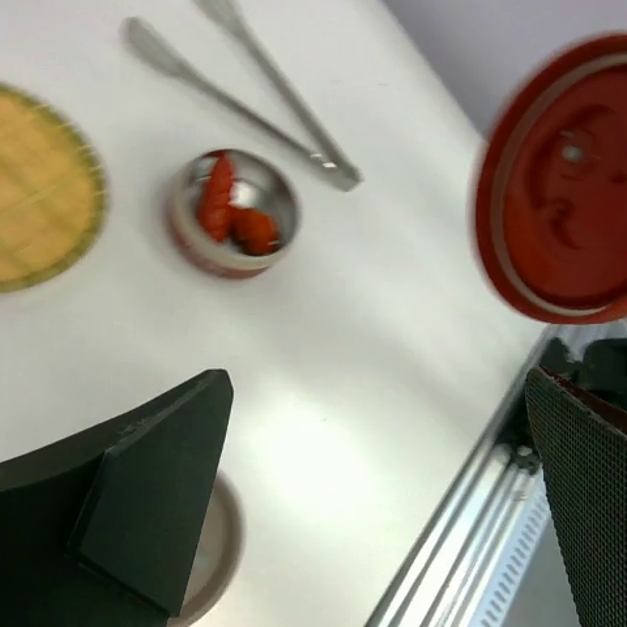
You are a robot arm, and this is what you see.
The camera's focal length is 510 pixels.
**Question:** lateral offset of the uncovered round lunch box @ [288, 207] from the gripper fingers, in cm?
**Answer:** It comes to 8.3 centimeters to the left.

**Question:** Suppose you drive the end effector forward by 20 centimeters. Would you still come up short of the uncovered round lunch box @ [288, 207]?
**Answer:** yes

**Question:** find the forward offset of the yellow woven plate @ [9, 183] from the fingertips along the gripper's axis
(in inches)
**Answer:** 9.8 inches.

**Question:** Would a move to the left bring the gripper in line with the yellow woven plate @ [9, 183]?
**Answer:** yes

